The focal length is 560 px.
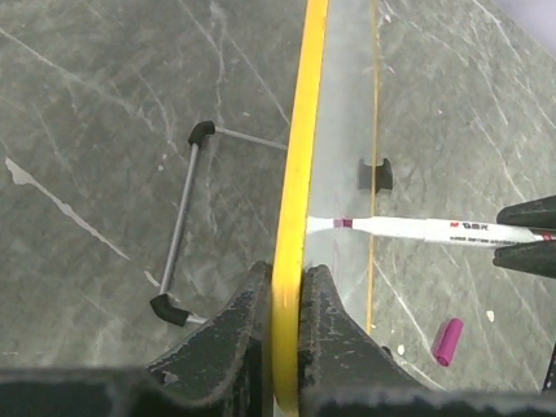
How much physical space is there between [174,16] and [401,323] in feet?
1.035

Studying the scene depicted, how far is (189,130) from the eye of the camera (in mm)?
433

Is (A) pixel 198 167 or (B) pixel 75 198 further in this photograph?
(A) pixel 198 167

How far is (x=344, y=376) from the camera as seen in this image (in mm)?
77

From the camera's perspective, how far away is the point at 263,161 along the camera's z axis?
44.8cm

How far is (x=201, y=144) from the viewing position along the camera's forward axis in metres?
0.428

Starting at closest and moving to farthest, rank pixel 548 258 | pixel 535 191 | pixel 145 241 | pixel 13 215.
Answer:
pixel 548 258 < pixel 13 215 < pixel 145 241 < pixel 535 191

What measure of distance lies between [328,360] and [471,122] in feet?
1.820

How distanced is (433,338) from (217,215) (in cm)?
20.0

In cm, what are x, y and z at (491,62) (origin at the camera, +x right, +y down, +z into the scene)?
(25.9, -17.6, 65.7)

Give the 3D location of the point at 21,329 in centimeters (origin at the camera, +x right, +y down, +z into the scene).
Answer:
(-14.5, 6.9, 32.7)

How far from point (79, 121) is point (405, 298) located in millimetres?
281

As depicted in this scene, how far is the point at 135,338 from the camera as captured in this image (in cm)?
35.1

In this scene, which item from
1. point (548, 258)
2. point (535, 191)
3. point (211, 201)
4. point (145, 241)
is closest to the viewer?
point (548, 258)

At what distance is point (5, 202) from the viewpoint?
1.165 ft

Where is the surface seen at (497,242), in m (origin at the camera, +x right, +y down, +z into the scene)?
(0.087, 0.014, 0.215)

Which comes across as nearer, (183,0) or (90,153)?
(90,153)

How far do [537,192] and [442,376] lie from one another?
0.855 feet

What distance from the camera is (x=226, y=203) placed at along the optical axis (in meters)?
0.418

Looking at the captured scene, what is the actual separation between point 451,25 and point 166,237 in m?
0.456

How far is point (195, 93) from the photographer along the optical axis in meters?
0.450

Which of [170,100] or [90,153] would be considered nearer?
[90,153]

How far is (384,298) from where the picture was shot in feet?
1.448
